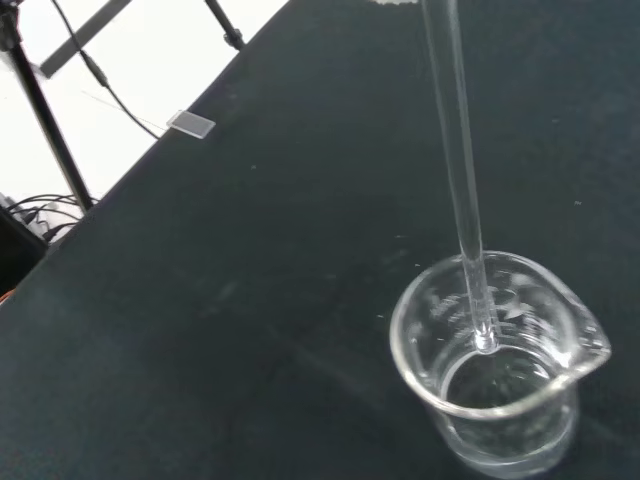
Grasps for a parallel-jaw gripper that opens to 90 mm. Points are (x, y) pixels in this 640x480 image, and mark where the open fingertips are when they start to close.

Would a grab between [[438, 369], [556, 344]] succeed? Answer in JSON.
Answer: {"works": false, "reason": "too_narrow"}

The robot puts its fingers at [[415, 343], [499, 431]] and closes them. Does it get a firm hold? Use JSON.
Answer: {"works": false, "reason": "too_narrow"}

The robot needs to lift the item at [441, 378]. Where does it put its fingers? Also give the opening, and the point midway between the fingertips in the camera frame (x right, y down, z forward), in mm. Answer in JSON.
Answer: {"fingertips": [[388, 378], [613, 333]], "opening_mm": 90, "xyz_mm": [70, 47, 249]}

